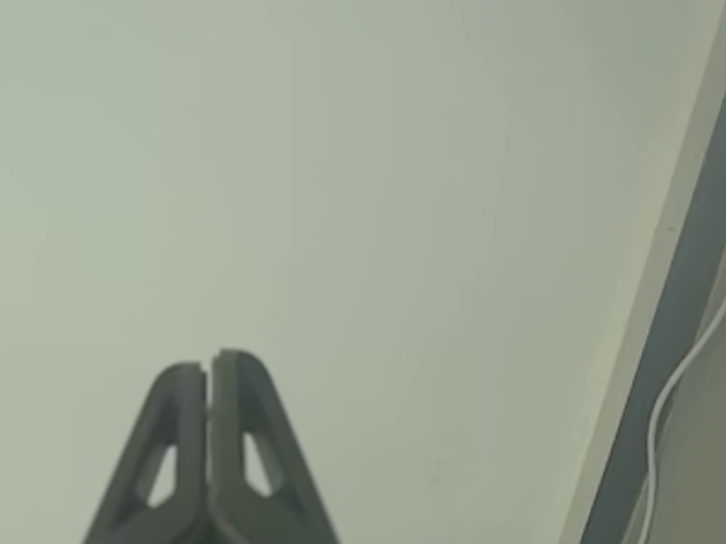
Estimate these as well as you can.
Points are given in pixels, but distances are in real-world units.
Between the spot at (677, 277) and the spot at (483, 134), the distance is 0.227 meters.
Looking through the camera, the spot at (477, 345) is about 0.812 meters away.
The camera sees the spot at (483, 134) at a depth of 0.727 meters.
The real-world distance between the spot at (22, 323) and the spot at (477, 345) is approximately 0.387 meters.
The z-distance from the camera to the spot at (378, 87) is 0.686 meters.
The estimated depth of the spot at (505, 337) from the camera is 0.817 meters.
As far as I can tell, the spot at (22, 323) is 0.685 meters from the camera.
